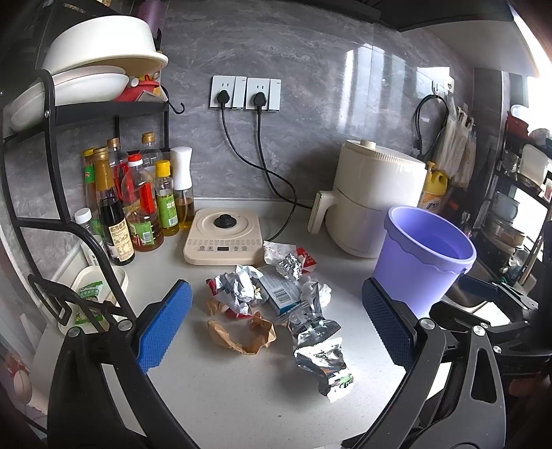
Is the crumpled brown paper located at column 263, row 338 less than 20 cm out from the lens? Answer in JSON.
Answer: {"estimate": false}
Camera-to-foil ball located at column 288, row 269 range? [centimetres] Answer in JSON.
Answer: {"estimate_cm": 35.5}
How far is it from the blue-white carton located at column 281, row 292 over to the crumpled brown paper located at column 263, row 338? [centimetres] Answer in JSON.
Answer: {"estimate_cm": 10.6}
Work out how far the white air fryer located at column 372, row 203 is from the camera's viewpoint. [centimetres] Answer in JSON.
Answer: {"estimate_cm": 41.0}
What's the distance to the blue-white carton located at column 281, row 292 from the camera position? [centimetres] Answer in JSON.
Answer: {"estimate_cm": 34.8}
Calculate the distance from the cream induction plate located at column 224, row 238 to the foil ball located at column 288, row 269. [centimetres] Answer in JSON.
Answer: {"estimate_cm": 17.6}
